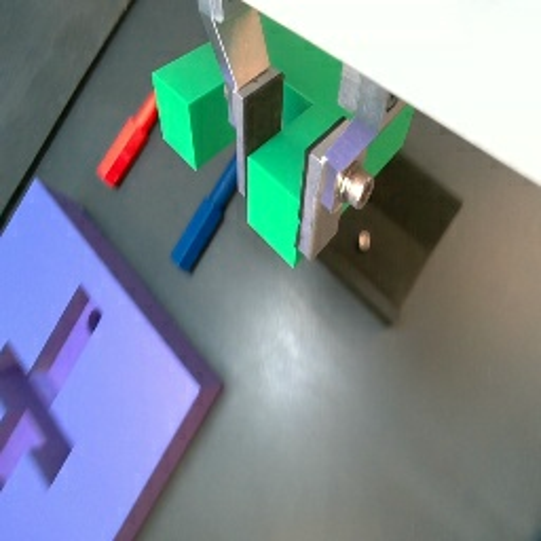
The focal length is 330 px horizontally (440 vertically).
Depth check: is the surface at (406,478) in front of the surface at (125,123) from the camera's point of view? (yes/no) yes
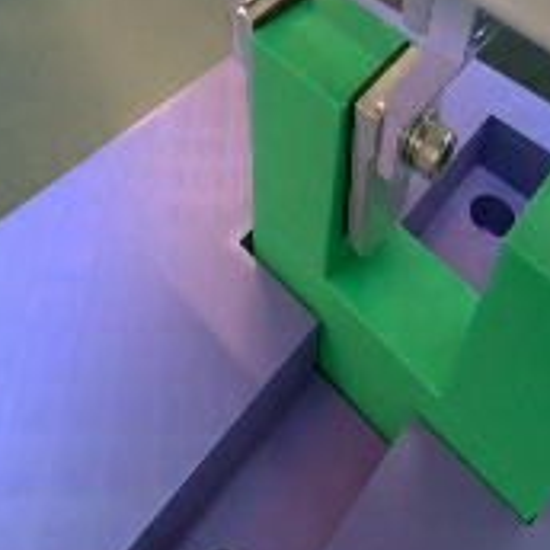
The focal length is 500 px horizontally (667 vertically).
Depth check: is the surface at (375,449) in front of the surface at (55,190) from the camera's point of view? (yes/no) yes
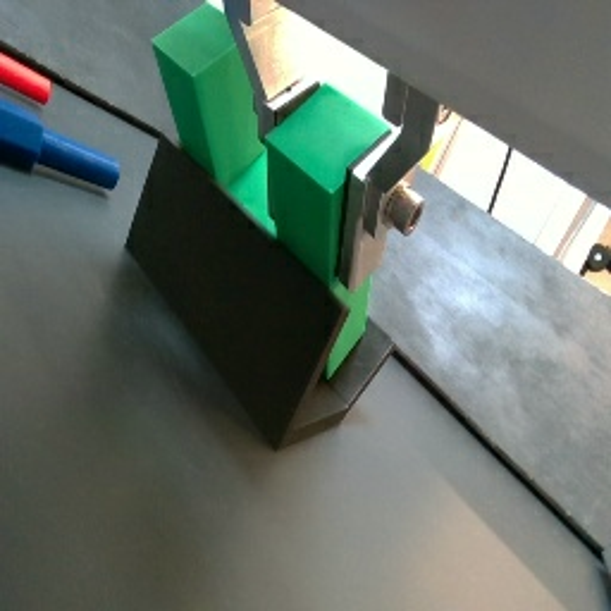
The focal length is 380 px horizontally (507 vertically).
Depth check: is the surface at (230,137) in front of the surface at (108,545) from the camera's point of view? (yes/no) no
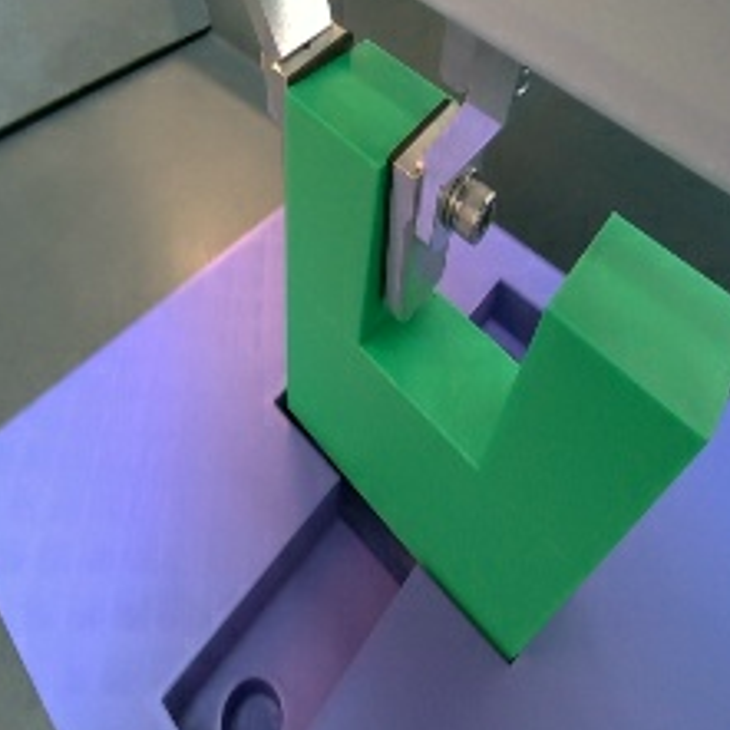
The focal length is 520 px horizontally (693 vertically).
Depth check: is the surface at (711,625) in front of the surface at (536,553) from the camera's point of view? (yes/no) no
